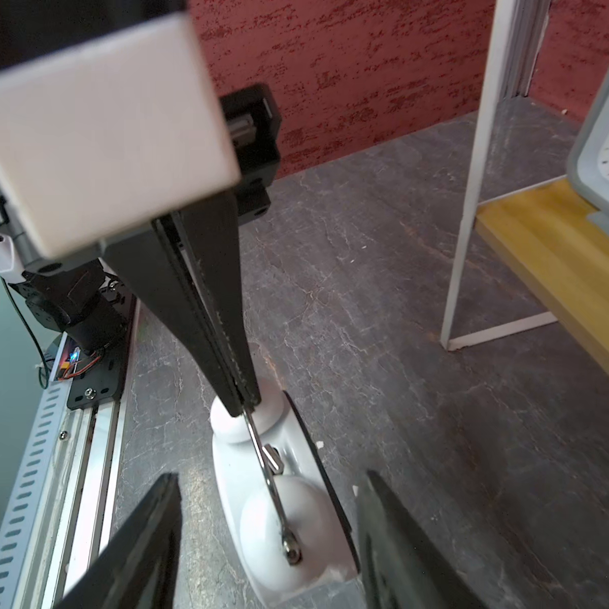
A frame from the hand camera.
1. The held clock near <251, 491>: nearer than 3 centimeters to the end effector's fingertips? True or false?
False
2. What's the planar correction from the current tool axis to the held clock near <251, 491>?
0.6 centimeters to the left, 4.2 centimeters down
